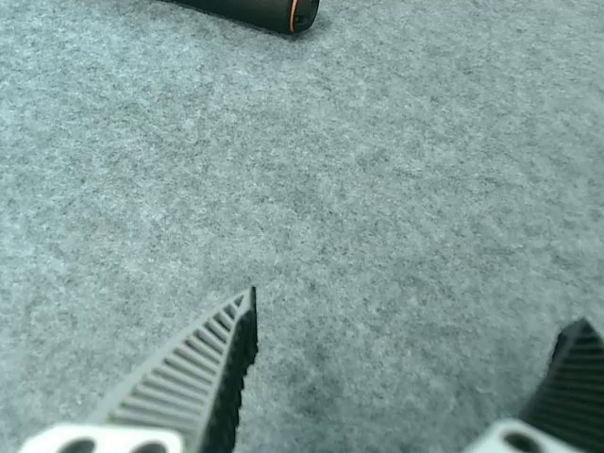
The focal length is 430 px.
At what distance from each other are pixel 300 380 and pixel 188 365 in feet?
0.270

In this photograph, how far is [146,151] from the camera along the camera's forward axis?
218mm

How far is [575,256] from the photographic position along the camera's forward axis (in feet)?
0.658

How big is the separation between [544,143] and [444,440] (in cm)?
16.7

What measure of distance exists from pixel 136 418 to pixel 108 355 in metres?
0.099

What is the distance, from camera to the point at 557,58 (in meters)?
0.274

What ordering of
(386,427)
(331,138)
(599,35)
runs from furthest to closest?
(599,35) > (331,138) > (386,427)

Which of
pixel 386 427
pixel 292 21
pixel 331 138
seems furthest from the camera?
pixel 292 21

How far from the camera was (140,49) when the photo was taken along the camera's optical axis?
0.256 m

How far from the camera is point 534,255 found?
0.656ft

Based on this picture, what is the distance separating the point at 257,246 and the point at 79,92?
138 mm

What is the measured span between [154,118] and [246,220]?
0.082 metres

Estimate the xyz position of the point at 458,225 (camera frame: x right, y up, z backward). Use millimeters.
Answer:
(76, 1, -206)

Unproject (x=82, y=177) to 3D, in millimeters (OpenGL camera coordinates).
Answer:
(-106, 24, -208)

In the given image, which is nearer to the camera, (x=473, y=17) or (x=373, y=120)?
(x=373, y=120)

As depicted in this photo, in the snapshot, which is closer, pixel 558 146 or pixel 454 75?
pixel 558 146

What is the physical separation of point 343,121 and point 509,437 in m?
0.192

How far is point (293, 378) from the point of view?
0.546ft

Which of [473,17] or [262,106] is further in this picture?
[473,17]

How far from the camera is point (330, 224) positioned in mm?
202

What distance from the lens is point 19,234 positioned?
190 mm

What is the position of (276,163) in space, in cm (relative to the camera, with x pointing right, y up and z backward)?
(-1.2, 3.3, -21.9)

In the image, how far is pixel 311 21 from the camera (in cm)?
26.5
